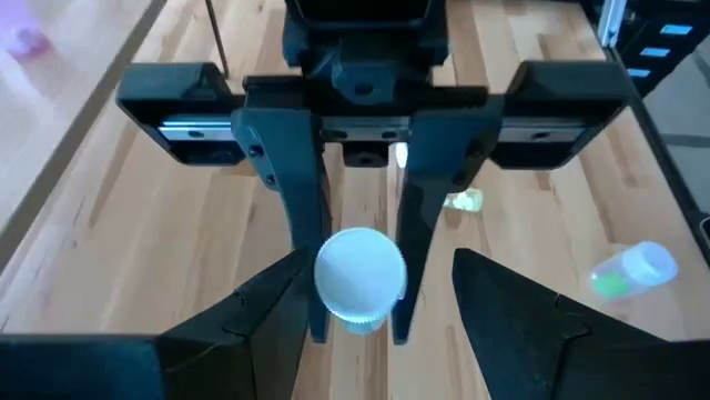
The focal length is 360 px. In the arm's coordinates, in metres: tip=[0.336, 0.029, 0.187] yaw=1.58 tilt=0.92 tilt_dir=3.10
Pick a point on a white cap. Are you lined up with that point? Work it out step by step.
White cap: at (359, 270)
Going straight down, the gripper lands at: (390, 265)
Gap right in the image ≈ -0.010 m
Gap up in the image ≈ -0.003 m
Image right, in the arm's axes = (cos(yaw), sin(yaw)) = (cos(1.58), sin(1.58)) = (-0.009, 1.000)
Image up, in the arm's axes = (-sin(yaw), cos(yaw)) = (-1.000, -0.009)
Move = gap right · image right + gap up · image up = -0.010 · (-0.009, 1.000) + (-0.003) · (-1.000, -0.009) = (0.003, -0.010) m
New position = tip + move = (0.336, 0.029) + (0.003, -0.010) = (0.339, 0.019) m
Length of the move = √(0.003² + (-0.010)²) = 0.010 m
Lined up (within 0.02 m)? 0.010 < 0.02, so yes
